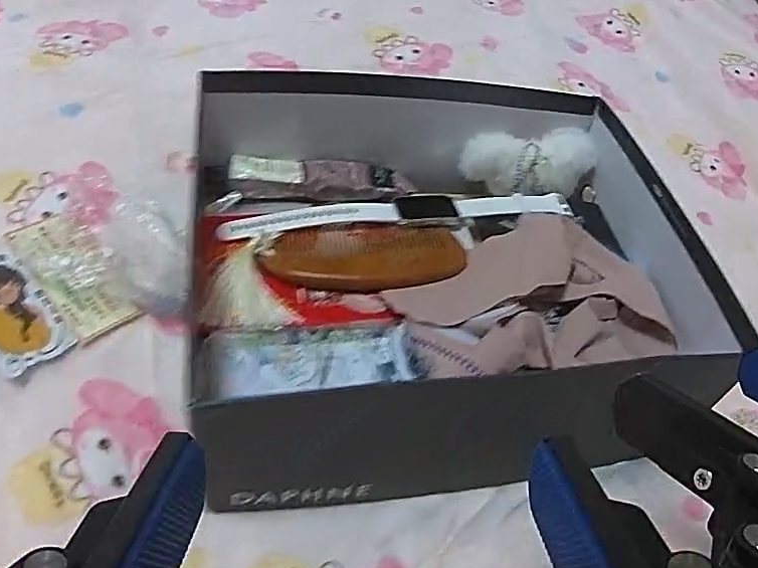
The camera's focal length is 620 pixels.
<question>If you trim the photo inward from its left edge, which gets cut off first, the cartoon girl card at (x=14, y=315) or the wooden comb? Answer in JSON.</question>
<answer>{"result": "the cartoon girl card"}</answer>
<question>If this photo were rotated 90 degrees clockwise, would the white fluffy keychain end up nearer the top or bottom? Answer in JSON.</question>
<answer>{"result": "bottom"}</answer>
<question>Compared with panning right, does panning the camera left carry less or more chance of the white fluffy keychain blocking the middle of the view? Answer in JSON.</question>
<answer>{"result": "less"}</answer>
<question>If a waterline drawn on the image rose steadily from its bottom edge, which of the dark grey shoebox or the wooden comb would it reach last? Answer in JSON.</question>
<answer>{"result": "the wooden comb"}</answer>
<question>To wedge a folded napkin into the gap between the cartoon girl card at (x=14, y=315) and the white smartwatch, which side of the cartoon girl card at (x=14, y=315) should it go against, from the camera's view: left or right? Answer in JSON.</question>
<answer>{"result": "right"}</answer>
